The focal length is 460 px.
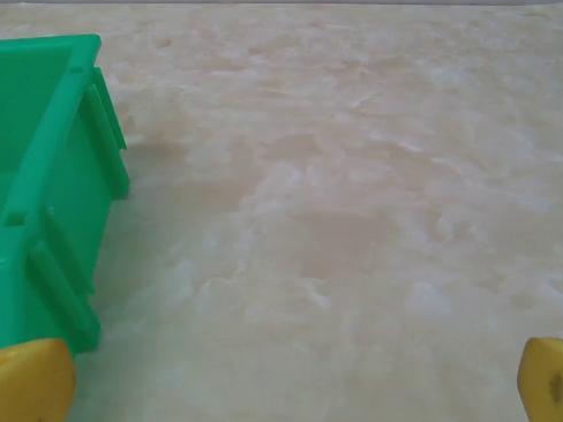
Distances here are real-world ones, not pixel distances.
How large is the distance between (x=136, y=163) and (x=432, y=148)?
180mm

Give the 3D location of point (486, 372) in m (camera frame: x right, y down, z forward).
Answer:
(0.081, 0.064, 0.180)

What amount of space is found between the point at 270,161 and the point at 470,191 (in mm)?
115

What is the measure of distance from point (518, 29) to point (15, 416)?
43.8 centimetres

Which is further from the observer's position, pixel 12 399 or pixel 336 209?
pixel 336 209

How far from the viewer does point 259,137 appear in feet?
0.942

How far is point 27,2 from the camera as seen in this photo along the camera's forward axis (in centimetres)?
44.6

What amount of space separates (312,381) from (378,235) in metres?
0.082

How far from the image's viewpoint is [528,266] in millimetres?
213

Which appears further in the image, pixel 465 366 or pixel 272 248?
pixel 272 248

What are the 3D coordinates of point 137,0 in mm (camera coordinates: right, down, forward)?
(-141, -207, 438)

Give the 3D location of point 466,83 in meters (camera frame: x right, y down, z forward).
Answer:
(0.135, -0.093, 0.323)

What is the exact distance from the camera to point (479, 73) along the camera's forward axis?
0.332 metres

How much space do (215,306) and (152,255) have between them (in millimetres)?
45

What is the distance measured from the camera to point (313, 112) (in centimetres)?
30.4

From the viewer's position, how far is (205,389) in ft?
0.593

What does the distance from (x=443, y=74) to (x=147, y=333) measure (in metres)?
0.273

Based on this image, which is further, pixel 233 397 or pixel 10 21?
pixel 10 21

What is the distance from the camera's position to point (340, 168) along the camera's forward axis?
26.5 centimetres

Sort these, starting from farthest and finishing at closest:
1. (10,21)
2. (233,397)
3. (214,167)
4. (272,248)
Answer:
(10,21), (214,167), (272,248), (233,397)

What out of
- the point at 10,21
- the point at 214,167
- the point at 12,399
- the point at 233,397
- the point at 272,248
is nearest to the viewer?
the point at 12,399

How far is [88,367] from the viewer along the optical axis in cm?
18.9

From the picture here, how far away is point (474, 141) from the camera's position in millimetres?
278
